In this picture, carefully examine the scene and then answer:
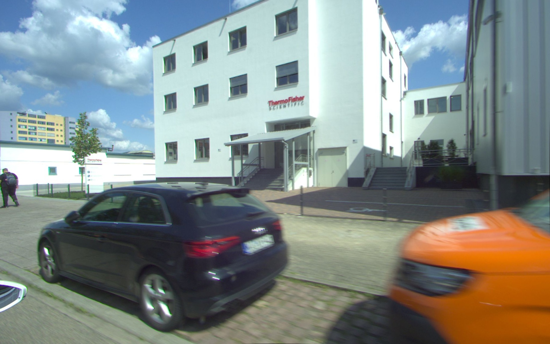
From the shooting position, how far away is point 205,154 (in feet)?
82.8

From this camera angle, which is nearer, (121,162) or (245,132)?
(245,132)

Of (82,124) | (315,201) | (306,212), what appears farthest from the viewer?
(82,124)

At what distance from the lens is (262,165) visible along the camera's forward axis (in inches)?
839

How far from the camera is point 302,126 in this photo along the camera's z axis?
23167 mm

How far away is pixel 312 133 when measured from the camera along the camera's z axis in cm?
2008

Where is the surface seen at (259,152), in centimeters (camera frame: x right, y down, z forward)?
(-121, -177, 2116)

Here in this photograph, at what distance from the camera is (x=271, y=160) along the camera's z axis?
2176 centimetres

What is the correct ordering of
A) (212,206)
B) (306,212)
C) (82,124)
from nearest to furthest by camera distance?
(212,206) → (306,212) → (82,124)

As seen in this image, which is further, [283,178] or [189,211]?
[283,178]

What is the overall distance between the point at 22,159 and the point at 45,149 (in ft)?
6.62

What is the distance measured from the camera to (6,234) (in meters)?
7.60

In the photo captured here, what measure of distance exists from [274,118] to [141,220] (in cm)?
1793

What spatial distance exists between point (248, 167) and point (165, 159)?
1223cm

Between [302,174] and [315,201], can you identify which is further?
[302,174]

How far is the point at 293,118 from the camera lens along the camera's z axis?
19778 mm

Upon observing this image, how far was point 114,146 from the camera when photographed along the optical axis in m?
34.6

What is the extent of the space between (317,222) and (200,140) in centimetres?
1977

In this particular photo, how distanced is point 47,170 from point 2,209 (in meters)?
19.6

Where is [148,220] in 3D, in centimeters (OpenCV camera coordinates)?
(-157, 52, 349)

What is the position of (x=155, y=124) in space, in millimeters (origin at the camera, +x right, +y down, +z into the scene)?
(-12125, -5092, 28432)

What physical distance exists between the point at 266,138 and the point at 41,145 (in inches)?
1014

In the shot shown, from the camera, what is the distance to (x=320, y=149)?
1974 centimetres
